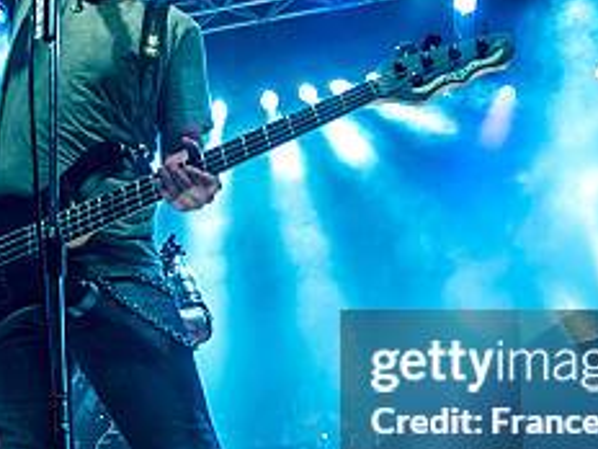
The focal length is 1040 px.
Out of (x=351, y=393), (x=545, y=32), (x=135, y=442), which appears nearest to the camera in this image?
(x=135, y=442)

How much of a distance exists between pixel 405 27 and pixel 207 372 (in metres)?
4.13

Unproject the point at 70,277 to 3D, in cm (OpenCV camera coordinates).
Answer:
(-65, 15, 291)

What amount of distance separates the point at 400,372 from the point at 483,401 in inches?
27.8

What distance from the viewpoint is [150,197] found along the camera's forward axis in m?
3.11

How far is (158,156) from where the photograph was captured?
11.3 ft

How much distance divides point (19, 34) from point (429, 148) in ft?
27.2

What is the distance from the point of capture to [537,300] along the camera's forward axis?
36.7 ft

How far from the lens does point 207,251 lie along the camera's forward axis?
38.0 feet

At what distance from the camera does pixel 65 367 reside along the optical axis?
7.40 ft

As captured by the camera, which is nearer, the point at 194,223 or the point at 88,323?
the point at 88,323

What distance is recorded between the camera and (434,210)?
11800 millimetres

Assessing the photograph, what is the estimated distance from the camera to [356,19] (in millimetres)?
10410

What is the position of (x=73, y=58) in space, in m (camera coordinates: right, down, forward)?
(-0.73, -0.54, 3.33)

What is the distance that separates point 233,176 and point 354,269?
5.77 ft

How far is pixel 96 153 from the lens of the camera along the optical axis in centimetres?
311

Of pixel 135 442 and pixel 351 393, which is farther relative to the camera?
pixel 351 393

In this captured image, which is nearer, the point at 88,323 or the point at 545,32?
the point at 88,323

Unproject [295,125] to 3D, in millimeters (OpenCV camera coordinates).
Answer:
(-16, -332, 3498)

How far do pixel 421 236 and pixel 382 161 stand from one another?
1.00 m

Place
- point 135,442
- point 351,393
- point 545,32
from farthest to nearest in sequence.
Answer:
point 545,32
point 351,393
point 135,442

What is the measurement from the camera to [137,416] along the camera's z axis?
116 inches

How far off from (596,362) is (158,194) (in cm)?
694
